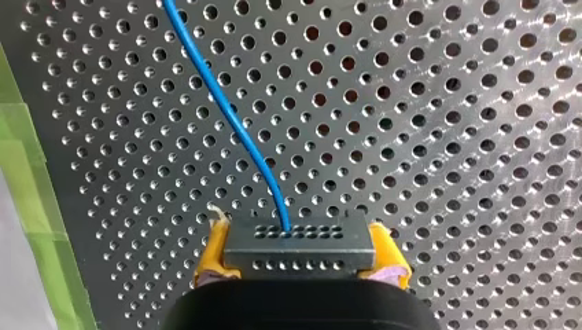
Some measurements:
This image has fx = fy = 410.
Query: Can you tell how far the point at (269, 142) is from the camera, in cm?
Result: 28.1 centimetres.
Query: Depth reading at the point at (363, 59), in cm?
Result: 25.1 centimetres.
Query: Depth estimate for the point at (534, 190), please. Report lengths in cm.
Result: 26.6 centimetres.
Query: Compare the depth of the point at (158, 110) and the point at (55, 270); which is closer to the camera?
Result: The point at (158, 110).
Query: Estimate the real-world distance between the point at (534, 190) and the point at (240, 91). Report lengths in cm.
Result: 20.1 centimetres.
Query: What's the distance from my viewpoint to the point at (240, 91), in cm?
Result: 27.5 centimetres.
